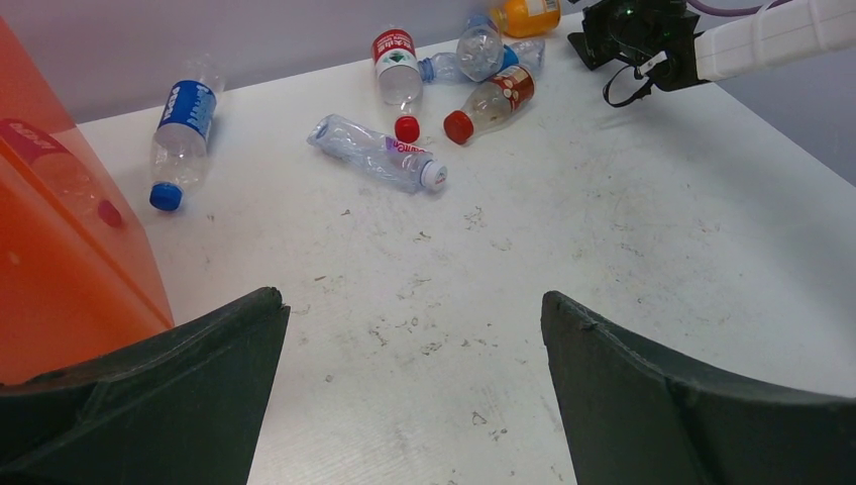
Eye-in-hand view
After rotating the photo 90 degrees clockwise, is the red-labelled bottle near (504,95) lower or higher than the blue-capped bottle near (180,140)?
lower
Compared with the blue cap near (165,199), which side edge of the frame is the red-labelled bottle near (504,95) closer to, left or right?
right
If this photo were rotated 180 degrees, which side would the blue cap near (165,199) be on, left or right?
right
